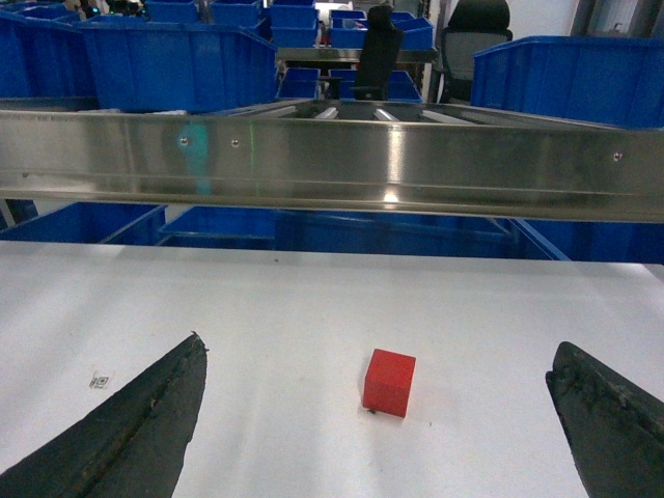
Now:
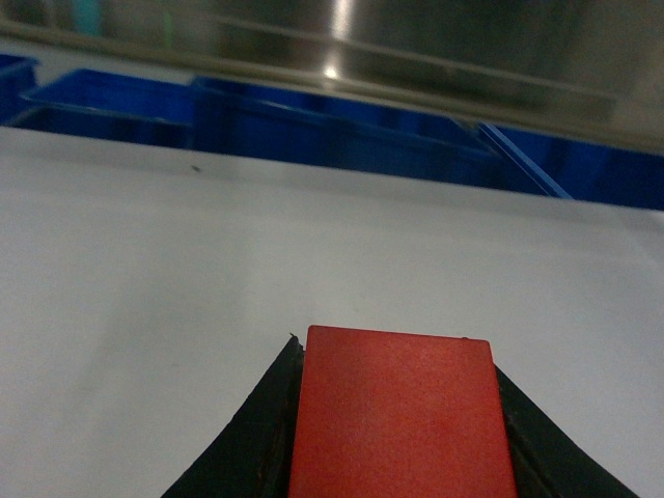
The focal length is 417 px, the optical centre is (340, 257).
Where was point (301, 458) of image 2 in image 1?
on the gripper
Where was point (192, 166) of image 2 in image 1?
[274, 259]
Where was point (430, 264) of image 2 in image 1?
[422, 304]
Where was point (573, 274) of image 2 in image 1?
[528, 307]
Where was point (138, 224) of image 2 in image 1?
[248, 290]
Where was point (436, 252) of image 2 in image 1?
[427, 297]
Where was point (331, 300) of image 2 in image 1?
[356, 324]
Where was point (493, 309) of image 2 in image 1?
[461, 328]
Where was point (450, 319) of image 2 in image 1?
[431, 333]
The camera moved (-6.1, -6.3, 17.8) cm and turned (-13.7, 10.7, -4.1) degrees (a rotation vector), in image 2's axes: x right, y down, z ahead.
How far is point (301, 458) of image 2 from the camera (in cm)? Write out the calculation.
Match in image 1: it moves with the camera, so can't triangulate
Estimated depth ≈ 6.7 cm
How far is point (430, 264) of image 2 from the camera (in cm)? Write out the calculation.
Match in image 1: (422, 304)
Lens distortion: small
Without the rotation = (422, 304) rotated by (13.7, -10.7, 4.1) degrees = (343, 207)
Parallax in x = 343 - 430 = -87 px
Pixels from centre = 343 - 340 = 3 px
Depth = (focal length × move right - pixels from centre × move ahead) / parallax = (417 × (-6.1) - 3 × 17.8) / (-87) = (-2543.7 - 53.4) / (-87) = -2597.1 / (-87) = 29.9 cm
